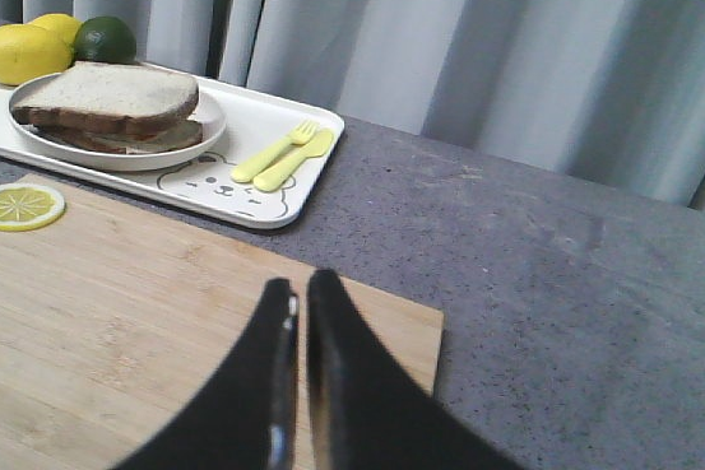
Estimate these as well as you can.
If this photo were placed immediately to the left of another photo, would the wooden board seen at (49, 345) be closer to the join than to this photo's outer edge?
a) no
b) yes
a

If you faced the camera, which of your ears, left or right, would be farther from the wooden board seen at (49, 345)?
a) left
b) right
a

